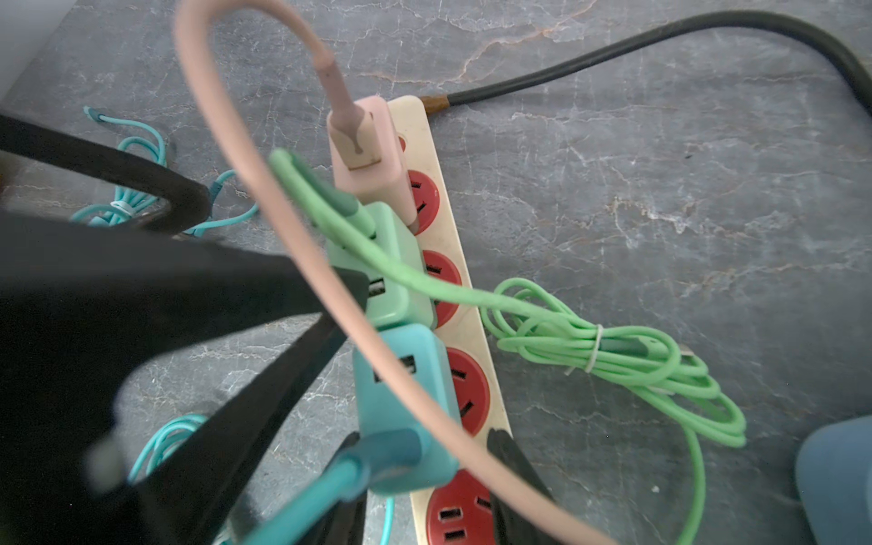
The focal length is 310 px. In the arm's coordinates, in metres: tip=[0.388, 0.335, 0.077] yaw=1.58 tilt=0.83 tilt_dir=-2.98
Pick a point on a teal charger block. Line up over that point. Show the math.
Teal charger block: pixel (383, 415)
Where the gripper would land: (427, 445)
Error right in the picture ~ -0.010 m
Error up in the picture ~ 0.008 m
Picture right, in the arm's axes = (cos(yaw), sin(yaw)) = (cos(1.58), sin(1.58)) = (-0.009, 1.000)
Picture up, in the arm's axes = (-sin(yaw), cos(yaw)) = (-1.000, -0.009)
Move = error right * picture right + error up * picture up = -0.010 * (-0.009, 1.000) + 0.008 * (-1.000, -0.009) = (-0.008, -0.010) m
Target = tip + move = (0.388, 0.335) + (-0.008, -0.010) = (0.380, 0.325) m
Distance to move = sqrt((-0.008)**2 + (-0.010)**2) = 0.013 m
Lined up to begin with (within 0.02 m)? 0.013 < 0.02, so yes
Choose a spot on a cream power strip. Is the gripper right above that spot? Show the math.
Cream power strip: pixel (461, 330)
Where the gripper would land: (427, 445)
Error right in the picture ~ 0.009 m
Error up in the picture ~ 0.039 m
Picture right, in the arm's axes = (cos(yaw), sin(yaw)) = (cos(1.58), sin(1.58)) = (-0.009, 1.000)
Picture up, in the arm's axes = (-sin(yaw), cos(yaw)) = (-1.000, -0.009)
Move = error right * picture right + error up * picture up = 0.009 * (-0.009, 1.000) + 0.039 * (-1.000, -0.009) = (-0.039, 0.009) m
Target = tip + move = (0.388, 0.335) + (-0.039, 0.009) = (0.349, 0.344) m
Distance to move = sqrt((-0.039)**2 + 0.009**2) = 0.040 m
Lined up (within 0.02 m)? 0.040 >= 0.02, so no
